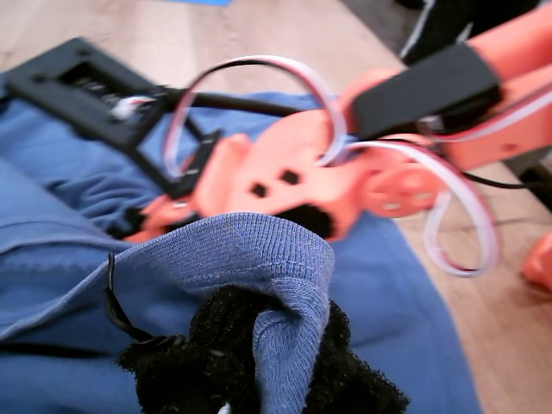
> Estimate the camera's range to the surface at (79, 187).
234 mm from the camera.
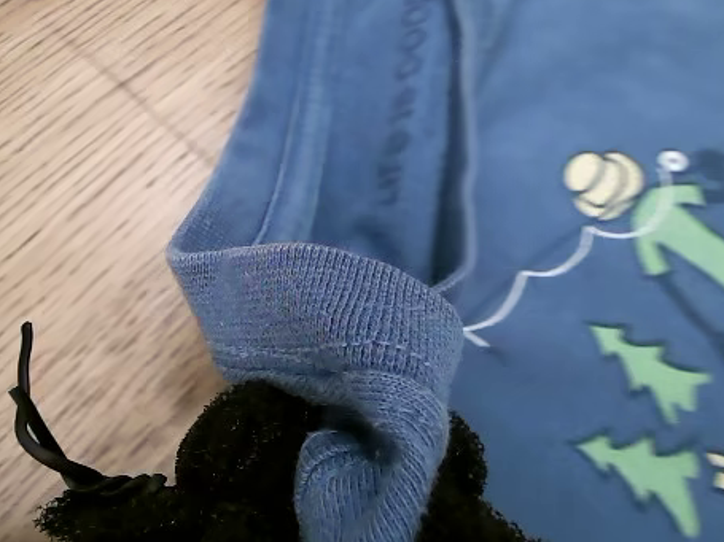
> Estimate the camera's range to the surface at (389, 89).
147 mm from the camera.
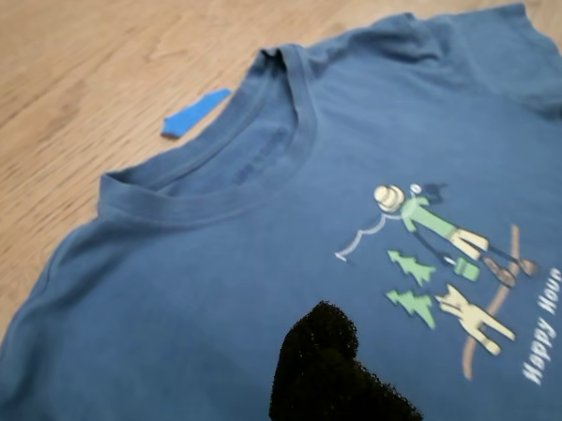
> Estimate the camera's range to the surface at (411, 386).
178 mm from the camera.
